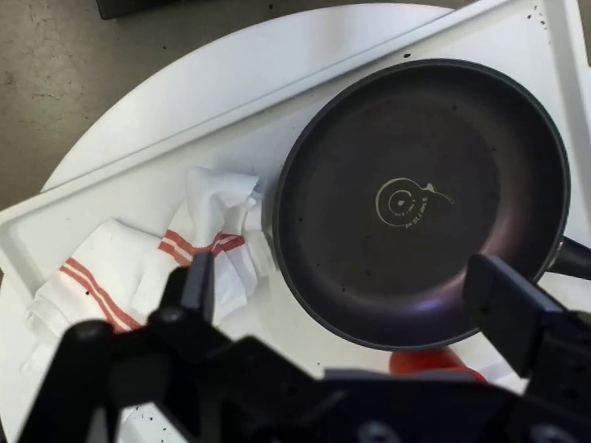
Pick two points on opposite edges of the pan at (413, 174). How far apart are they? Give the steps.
Actual span ≈ 29.6 cm
Edge pixels: (273, 242), (568, 167)
Apparent span = sqrt((568 - 273)^2 + (242 - 167)^2) = 304 px
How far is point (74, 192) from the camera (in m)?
0.488
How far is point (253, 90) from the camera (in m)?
0.491
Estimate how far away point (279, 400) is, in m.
0.081
